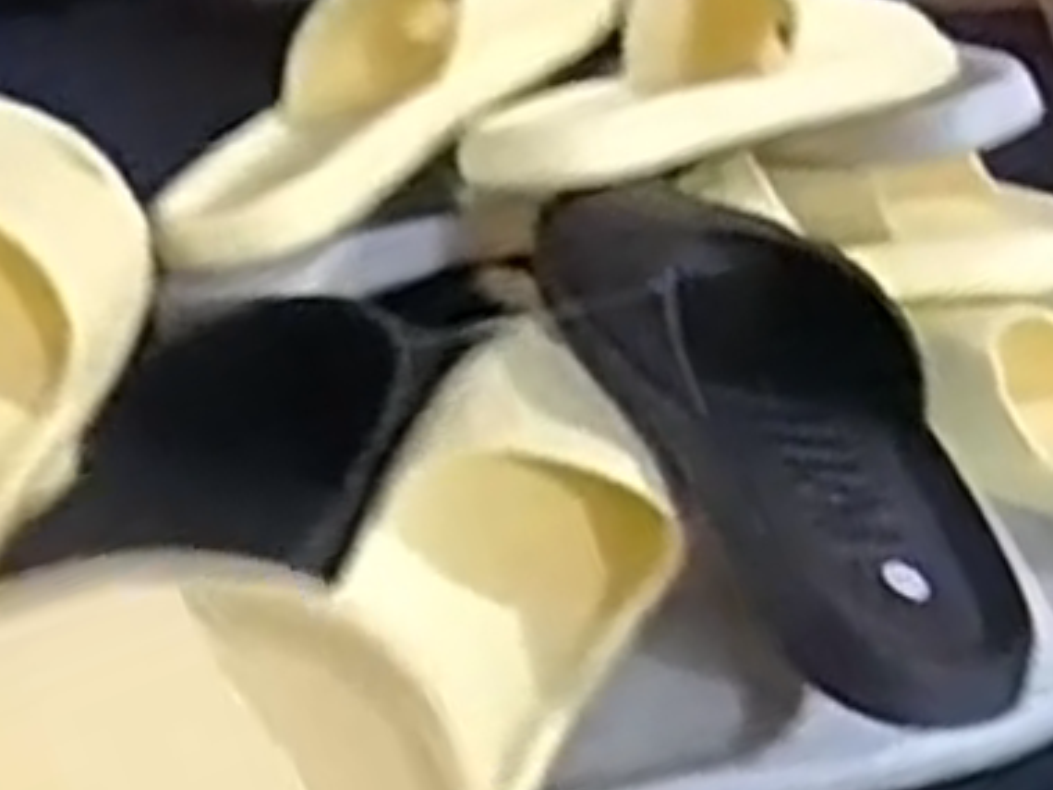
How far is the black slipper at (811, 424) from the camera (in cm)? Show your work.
Edge pixels: (637, 185), (994, 719)
Physical size across the view ≈ 21.1 cm
Apparent size = √((994 - 637)² + (719 - 185)²) = 642 px
Focal length ≈ 1980 px
Distance = focal length · physical size / apparent size = 1980 · 21.1 / 642 = 65.1 cm
